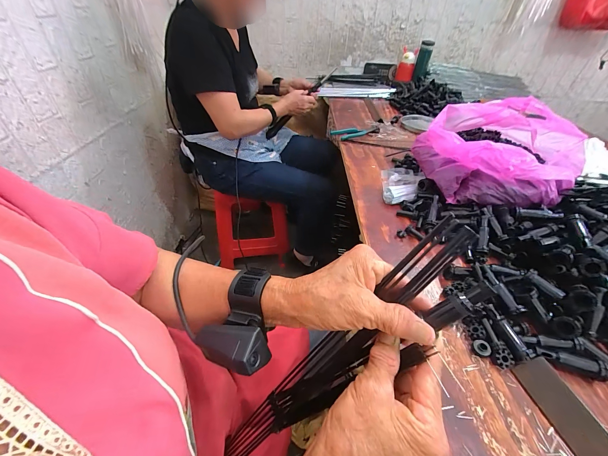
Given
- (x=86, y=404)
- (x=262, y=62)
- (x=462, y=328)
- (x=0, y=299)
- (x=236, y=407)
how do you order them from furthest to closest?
(x=262, y=62)
(x=236, y=407)
(x=462, y=328)
(x=86, y=404)
(x=0, y=299)

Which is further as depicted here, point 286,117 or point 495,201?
point 286,117

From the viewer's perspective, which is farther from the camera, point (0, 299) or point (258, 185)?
point (258, 185)

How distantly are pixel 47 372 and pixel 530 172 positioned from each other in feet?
1.975

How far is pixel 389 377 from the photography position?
0.684ft

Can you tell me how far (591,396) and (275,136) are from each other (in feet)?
3.502

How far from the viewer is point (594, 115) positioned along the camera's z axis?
4.593ft

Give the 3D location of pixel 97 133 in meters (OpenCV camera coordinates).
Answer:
(-0.660, -0.303, 0.832)

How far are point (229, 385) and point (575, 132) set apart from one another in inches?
29.39

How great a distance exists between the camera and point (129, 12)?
0.940m

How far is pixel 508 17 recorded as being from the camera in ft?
3.672

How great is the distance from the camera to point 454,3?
112.2 centimetres

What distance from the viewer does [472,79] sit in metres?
1.193

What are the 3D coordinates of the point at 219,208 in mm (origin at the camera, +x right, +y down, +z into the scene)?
(-364, -85, 1125)

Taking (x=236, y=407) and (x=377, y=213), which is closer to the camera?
(x=236, y=407)

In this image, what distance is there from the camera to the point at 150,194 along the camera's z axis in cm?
118.4

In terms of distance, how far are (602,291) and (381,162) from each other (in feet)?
1.530

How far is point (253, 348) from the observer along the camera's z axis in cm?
21.2

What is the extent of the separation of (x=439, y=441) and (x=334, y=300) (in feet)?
0.376

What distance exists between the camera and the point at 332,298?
0.213 metres

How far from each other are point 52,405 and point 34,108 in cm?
81.8

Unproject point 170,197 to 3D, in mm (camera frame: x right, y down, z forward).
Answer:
(-696, -161, 1360)

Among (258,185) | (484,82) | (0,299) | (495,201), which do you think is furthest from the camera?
(484,82)
